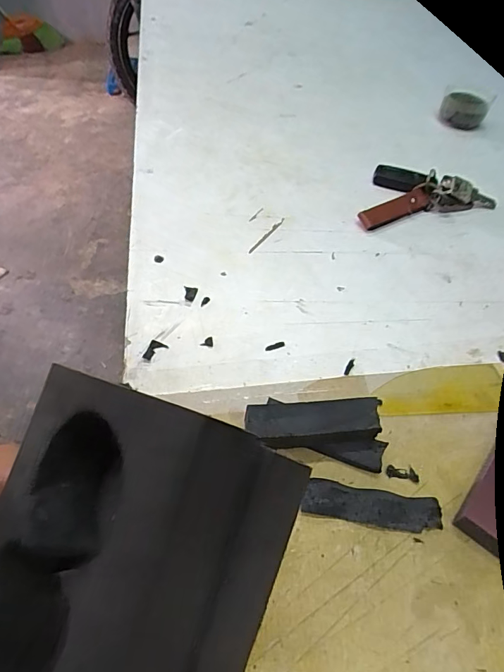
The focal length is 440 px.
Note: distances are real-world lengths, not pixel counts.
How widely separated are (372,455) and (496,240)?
280mm

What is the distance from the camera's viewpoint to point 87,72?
221.6 centimetres

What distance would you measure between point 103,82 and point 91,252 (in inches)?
46.16

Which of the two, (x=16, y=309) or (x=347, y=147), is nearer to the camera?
(x=347, y=147)

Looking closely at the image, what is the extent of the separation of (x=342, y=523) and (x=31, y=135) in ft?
7.16

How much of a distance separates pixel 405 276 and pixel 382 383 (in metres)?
0.12

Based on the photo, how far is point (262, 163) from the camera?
1.608ft

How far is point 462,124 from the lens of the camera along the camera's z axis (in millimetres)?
545

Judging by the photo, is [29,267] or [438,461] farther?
[29,267]

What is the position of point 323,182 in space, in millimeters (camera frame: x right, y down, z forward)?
(78, -165, 472)

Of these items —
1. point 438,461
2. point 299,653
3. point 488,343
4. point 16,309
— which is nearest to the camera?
point 299,653

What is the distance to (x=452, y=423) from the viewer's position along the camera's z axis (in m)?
0.30

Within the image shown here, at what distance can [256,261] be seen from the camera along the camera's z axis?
40.2 cm

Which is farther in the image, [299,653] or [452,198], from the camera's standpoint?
[452,198]

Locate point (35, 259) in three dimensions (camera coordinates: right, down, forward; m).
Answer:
(-0.684, -0.241, 1.389)

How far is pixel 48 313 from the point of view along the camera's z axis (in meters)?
1.27

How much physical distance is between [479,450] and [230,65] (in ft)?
2.09

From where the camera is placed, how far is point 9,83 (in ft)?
7.45

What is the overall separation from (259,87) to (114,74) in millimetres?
1701

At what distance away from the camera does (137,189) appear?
0.47m

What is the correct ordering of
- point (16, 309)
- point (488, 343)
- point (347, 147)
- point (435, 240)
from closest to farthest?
point (488, 343) → point (435, 240) → point (347, 147) → point (16, 309)

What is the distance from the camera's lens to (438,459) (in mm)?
284

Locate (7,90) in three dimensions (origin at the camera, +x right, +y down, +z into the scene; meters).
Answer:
(-1.233, -1.236, 2.227)
